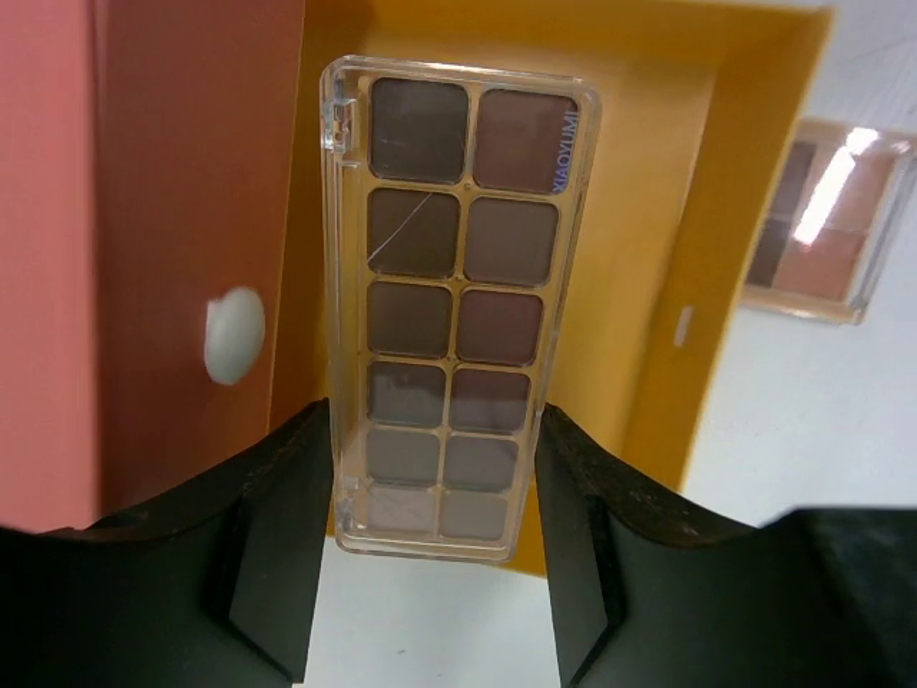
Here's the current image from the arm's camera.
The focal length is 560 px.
> How much is the width of the square palette @ (456, 165) in centimetres?
5.0 cm
> The square palette @ (456, 165) — depth in centimetres?
10.5 cm
